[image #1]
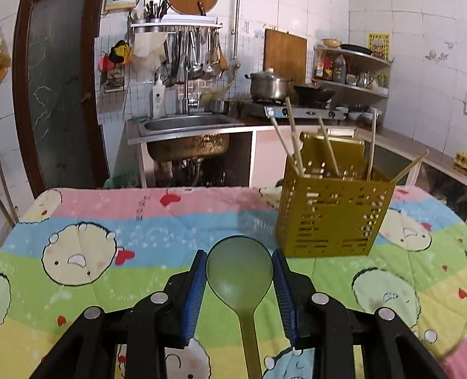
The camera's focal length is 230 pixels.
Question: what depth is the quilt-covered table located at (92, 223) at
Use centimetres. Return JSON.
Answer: {"value_cm": 34.8}

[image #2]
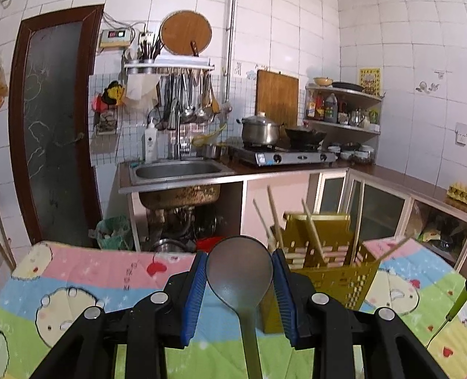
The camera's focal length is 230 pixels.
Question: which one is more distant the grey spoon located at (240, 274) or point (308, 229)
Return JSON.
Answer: {"value": "point (308, 229)"}

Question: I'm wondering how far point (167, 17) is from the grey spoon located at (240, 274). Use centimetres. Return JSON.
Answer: {"value_cm": 169.0}

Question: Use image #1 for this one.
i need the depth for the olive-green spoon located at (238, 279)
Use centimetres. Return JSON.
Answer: {"value_cm": 10.7}

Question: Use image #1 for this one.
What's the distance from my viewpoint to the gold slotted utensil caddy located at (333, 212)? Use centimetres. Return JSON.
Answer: {"value_cm": 27.9}

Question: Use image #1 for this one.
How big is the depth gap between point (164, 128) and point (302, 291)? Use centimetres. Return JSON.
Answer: {"value_cm": 101.1}

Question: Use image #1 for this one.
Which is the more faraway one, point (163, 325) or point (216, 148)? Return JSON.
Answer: {"value": "point (216, 148)"}

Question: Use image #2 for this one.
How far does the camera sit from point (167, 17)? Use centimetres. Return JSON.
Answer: {"value_cm": 116.9}

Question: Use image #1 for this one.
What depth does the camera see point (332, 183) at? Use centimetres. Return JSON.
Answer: {"value_cm": 25.8}

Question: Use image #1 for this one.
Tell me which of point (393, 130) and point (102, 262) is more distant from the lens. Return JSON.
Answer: {"value": "point (393, 130)"}

